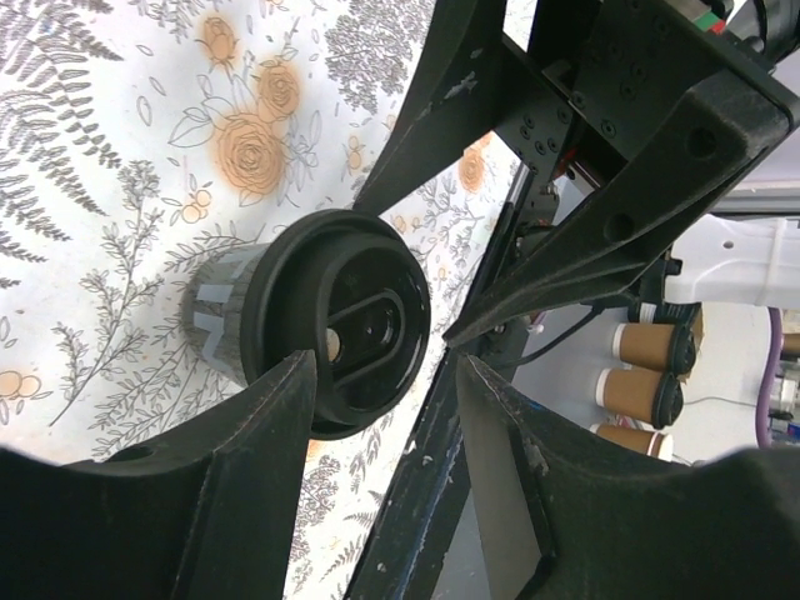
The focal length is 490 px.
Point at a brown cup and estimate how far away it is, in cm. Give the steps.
Location: (643, 394)
Opposite edges: (635, 418), (644, 369)
Apparent span = √((644 - 635)² + (418 - 369)²) = 50 px
Physical span ≈ 7.7 cm
Distance = focal length × physical span / apparent span = 490 × 7.7 / 50 = 75.5 cm
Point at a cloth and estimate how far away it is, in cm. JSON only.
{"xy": [173, 130], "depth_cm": 23.0}
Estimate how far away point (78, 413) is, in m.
0.213
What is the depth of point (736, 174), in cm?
12.5
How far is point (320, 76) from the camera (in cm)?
29.2
